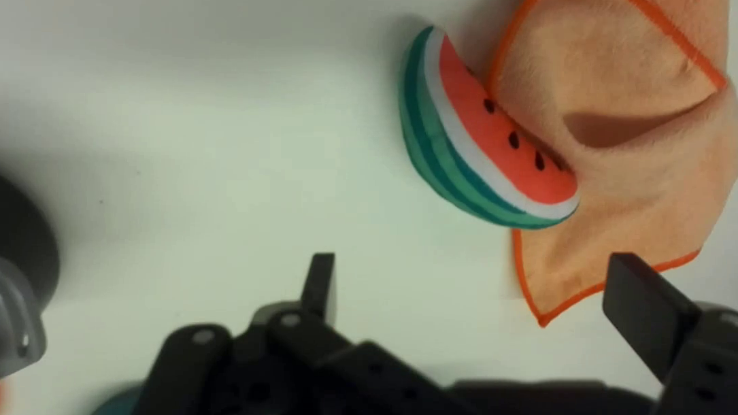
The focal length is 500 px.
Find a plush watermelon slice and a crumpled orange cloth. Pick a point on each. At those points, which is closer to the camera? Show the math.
Plush watermelon slice: pixel (500, 142), depth ≈ 23.8 cm
Crumpled orange cloth: pixel (626, 193), depth ≈ 28.5 cm
Compare the depths: 23.8 < 28.5
Closer to the camera: plush watermelon slice
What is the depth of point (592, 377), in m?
0.41
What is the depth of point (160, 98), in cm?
25.7
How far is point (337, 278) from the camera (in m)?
0.32
